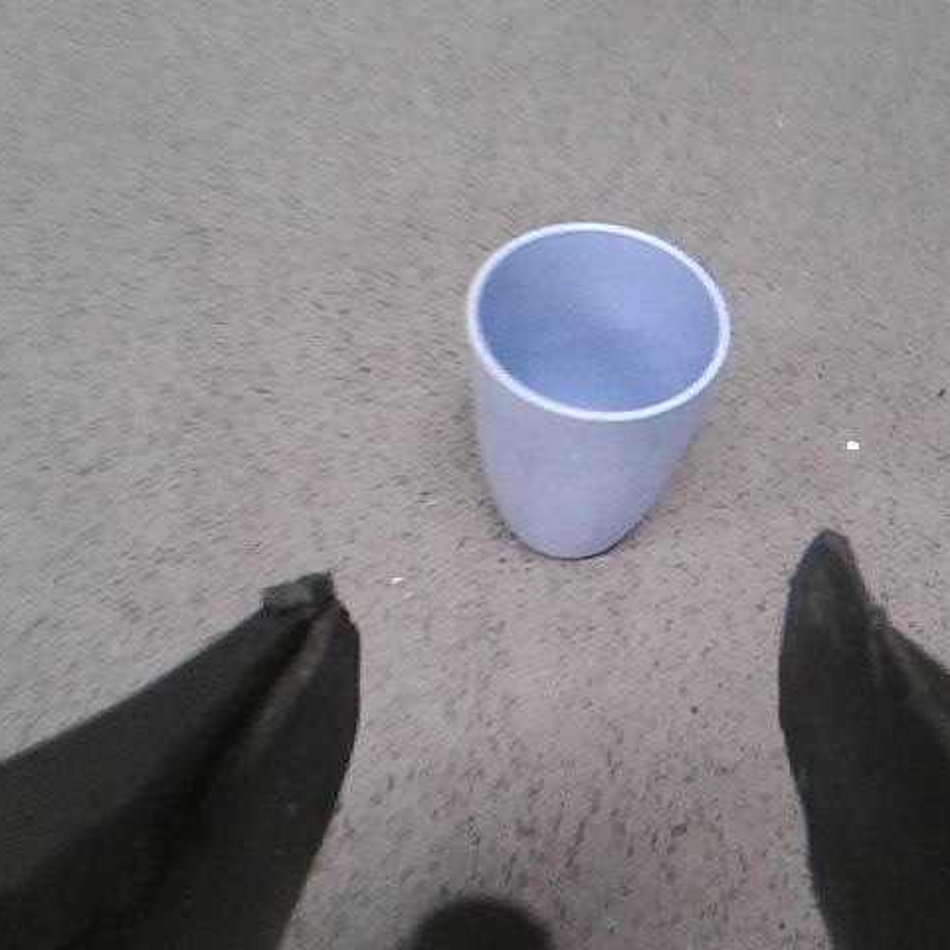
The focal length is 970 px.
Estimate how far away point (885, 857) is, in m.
0.088
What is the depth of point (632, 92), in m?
0.535
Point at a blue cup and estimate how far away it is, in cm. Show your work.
Pixel: (598, 325)
Edge pixels: (598, 224), (598, 551)
Size in pixels = 551 - 224 = 327 px
True size ≈ 11.5 cm
Depth = focal length * true size / size in pixels = 970 * 11.5 / 327 = 34.1 cm
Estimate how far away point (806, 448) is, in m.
0.398
